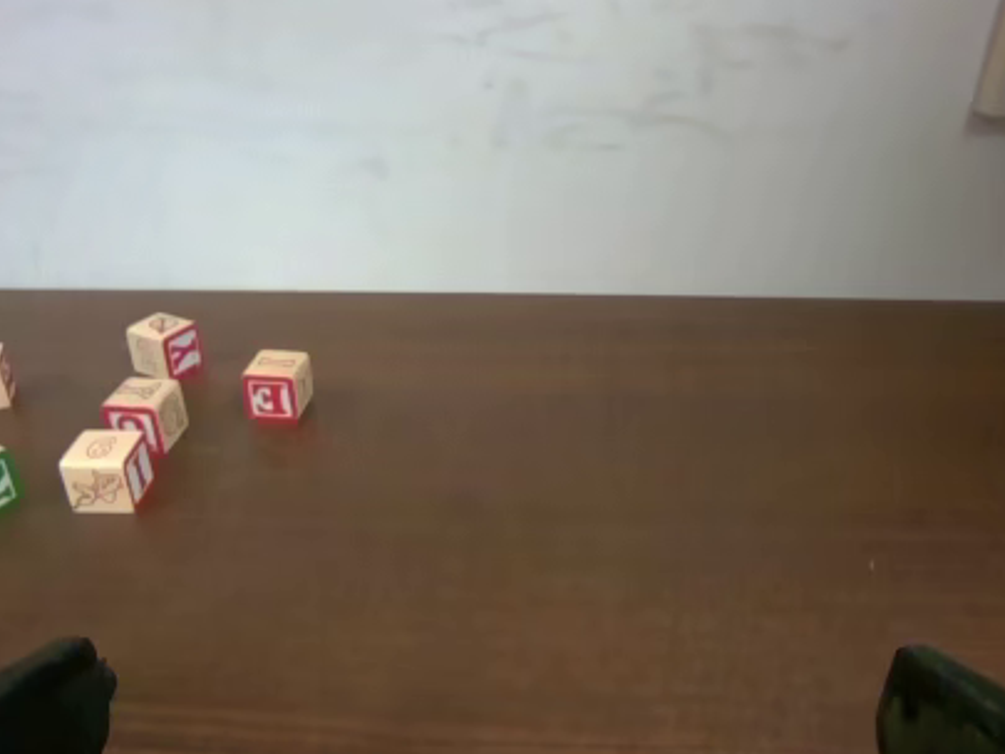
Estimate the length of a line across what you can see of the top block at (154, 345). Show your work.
Actual size ≈ 4.1 cm
Opposite edges: (130, 345), (199, 345)
Apparent size = 199 − 130 = 69 px
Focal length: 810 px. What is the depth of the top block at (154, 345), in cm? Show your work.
Depth = focal length × actual size / apparent size = 810 × 4.1 / 69 = 48.1 cm
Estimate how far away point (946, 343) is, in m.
0.564
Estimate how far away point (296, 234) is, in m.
0.612
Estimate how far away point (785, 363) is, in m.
0.536
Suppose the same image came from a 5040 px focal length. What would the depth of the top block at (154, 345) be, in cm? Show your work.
Depth = focal length × actual size / apparent size = 5040 × 4.1 / 69 = 299.5 cm
